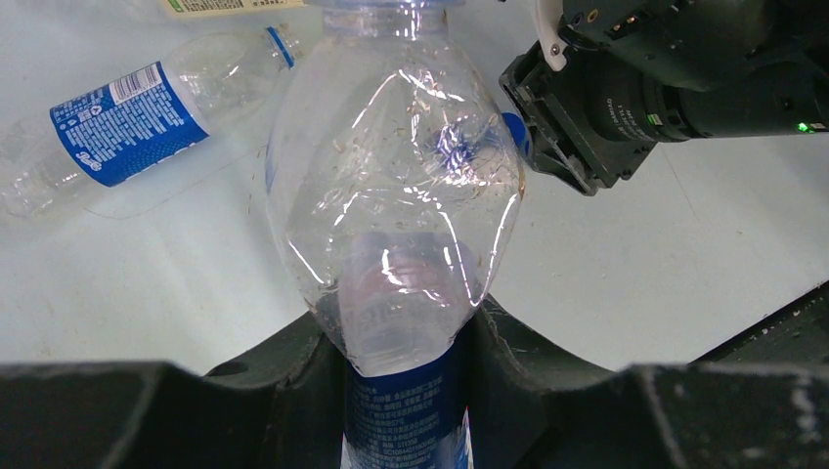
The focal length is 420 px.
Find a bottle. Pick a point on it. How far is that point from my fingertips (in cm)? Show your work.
Where the fingertips would meet: at (410, 285), depth ≈ 14.9 cm
Bottle: at (76, 149), depth ≈ 26.5 cm
Forward = object depth - fingertip depth = 26.5 - 14.9 = 11.6 cm
Right of the fingertips ≈ -21.5 cm
Down from the fingertips ≈ -7.3 cm
Total distance = √(forward² + right² + down²) = √(11.6² + (-21.5)² + (-7.3)²) = 25.5 cm
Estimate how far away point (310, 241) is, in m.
0.08
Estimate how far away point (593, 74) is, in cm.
22.1
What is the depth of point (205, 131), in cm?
29.6
